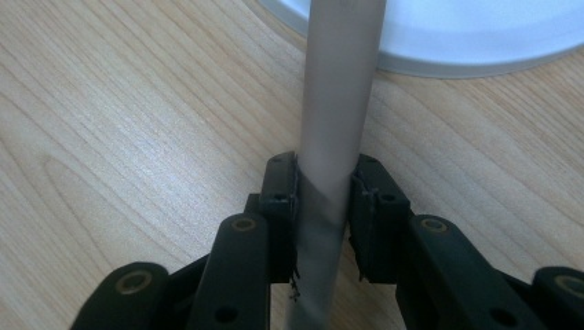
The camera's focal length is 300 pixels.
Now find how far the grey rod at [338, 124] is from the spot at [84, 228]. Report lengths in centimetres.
10.3 centimetres
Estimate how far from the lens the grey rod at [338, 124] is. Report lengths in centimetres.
7.6 centimetres
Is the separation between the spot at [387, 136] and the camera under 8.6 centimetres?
nope
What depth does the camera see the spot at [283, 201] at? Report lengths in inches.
2.9 inches
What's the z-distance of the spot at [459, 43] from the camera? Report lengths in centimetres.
10.3 centimetres
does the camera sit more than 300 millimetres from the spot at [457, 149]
nope
